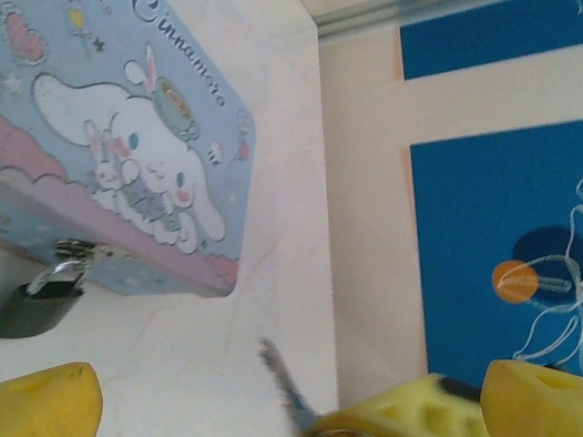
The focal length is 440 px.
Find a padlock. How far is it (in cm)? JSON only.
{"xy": [40, 303], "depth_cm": 19.3}
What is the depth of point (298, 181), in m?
0.58
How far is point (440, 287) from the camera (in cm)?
67.3
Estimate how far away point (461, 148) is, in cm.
68.5
